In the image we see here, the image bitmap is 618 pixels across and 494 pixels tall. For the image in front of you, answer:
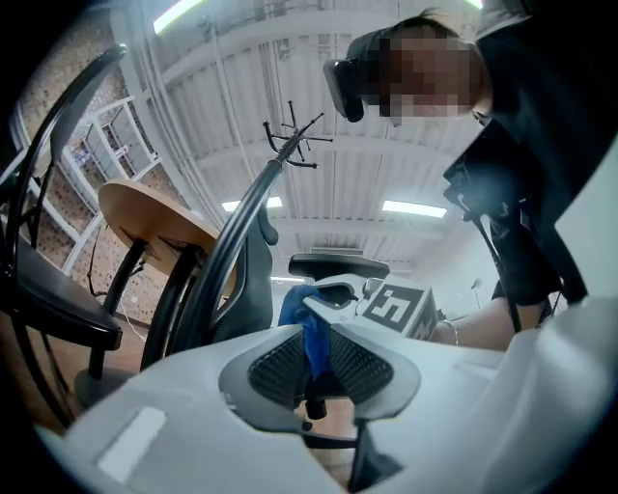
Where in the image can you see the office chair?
(240,255)

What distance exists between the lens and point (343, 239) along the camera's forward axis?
11.045 feet

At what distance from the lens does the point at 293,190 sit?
247.9 centimetres

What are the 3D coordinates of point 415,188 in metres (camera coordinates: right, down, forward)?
(1.822, -1.132, 2.205)

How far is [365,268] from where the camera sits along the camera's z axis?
0.302 m

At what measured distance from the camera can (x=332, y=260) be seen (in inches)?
11.52

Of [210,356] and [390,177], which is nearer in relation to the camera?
[210,356]

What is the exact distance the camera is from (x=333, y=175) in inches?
87.42

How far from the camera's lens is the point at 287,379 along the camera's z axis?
9.1cm

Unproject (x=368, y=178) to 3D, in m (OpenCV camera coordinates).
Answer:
(0.895, -1.225, 2.204)

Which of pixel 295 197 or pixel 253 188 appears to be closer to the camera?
pixel 253 188

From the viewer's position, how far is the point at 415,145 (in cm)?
160.2

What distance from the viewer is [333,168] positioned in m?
2.123

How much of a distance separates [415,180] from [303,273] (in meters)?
2.817

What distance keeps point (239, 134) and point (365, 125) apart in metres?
1.791

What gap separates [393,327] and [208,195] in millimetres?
3121

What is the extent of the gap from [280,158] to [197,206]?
2839 millimetres

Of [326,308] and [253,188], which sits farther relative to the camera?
[253,188]
